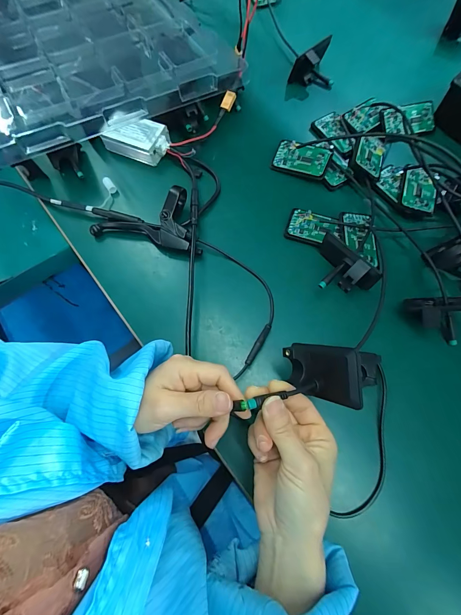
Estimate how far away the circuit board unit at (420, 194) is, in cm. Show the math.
Endpoints: (418, 167), (418, 213)
Real size ≈ 6.2 cm
Apparent size = 213 - 167 = 46 px
Focal length ≈ 300 px
Distance = focal length × real size / apparent size = 300 × 6.2 / 46 = 40.4 cm
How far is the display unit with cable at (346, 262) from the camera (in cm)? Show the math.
Endpoints: (321, 244), (374, 285)
Real size ≈ 8.2 cm
Apparent size = √((374 - 321)² + (285 - 244)²) = 67 px
Distance = focal length × real size / apparent size = 300 × 8.2 / 67 = 36.7 cm
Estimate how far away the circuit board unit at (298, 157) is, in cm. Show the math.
Endpoints: (275, 153), (327, 166)
Real size ≈ 7.8 cm
Apparent size = √((327 - 275)² + (166 - 153)²) = 54 px
Distance = focal length × real size / apparent size = 300 × 7.8 / 54 = 43.3 cm
